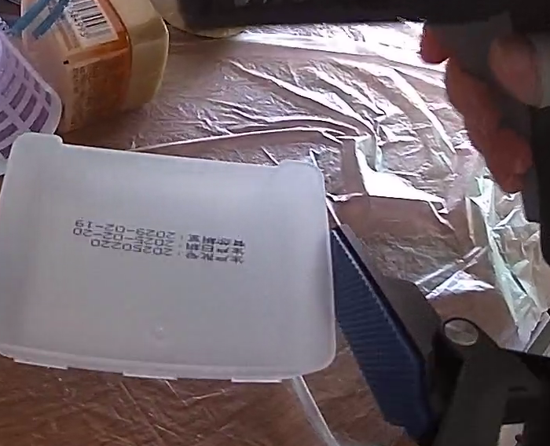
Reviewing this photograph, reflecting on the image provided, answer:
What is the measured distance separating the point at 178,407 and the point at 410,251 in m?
0.10

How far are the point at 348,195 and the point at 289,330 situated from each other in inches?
3.35

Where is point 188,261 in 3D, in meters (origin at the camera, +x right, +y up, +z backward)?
(-0.018, -0.008, -0.102)

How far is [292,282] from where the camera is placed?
0.351 ft

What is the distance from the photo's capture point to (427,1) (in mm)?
87

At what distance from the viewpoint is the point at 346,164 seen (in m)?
0.18

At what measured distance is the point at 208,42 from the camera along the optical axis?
193 millimetres

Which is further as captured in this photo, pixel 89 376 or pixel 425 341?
pixel 89 376

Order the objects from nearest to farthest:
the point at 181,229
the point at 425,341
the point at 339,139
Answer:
1. the point at 425,341
2. the point at 181,229
3. the point at 339,139

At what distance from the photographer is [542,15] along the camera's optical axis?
8.5 centimetres

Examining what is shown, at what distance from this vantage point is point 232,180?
11.2cm

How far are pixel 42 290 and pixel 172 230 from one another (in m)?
0.03

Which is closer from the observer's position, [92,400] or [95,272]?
[95,272]

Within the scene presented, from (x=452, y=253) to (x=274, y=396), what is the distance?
90mm

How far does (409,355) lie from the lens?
8.1 centimetres

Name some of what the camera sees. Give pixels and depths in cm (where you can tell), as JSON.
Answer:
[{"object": "translucent white plastic box", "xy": [155, 199], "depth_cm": 10.4}, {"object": "tan jar", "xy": [108, 58], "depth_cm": 13.0}, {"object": "tissue wad", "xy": [180, 10]}]

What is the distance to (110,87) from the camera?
14.0 centimetres

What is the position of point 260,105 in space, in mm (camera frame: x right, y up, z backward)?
(-5, 45, -184)
